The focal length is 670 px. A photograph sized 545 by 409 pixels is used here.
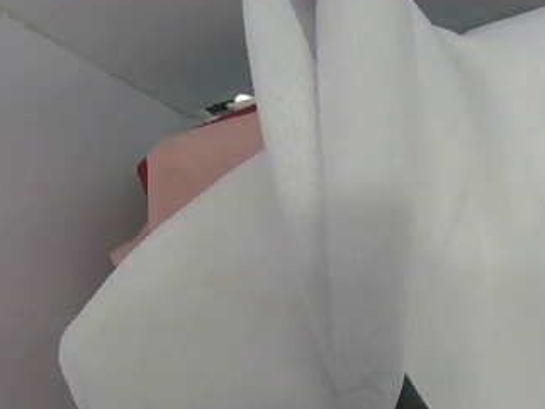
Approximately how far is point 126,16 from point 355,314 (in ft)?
0.79

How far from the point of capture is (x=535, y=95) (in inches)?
6.73

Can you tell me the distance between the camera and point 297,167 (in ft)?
0.34

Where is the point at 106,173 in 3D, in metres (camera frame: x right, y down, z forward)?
(-0.078, -0.014, 0.335)

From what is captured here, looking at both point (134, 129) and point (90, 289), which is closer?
point (90, 289)

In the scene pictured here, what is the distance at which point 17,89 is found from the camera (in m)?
0.30

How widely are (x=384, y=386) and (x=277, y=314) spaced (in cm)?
2.2

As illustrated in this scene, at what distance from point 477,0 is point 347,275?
238 mm

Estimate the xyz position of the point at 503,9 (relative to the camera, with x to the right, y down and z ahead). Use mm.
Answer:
(107, -90, 307)

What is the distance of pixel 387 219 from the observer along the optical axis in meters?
0.10

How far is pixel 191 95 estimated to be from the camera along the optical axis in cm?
38.5

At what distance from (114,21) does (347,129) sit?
9.28 inches

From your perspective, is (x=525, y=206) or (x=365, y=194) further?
(x=525, y=206)

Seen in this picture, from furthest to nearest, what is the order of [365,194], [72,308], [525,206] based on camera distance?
[72,308]
[525,206]
[365,194]

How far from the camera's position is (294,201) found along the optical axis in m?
0.10

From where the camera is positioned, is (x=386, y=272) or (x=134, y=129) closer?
(x=386, y=272)

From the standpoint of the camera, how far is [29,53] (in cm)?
30.9

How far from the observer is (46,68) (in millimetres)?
317

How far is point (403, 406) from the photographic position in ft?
0.33

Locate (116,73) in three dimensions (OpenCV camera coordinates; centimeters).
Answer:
(-7.7, -6.4, 35.7)

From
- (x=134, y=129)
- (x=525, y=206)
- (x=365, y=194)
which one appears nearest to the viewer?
(x=365, y=194)

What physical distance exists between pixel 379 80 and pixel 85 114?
252 millimetres

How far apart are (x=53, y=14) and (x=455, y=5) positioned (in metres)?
0.17
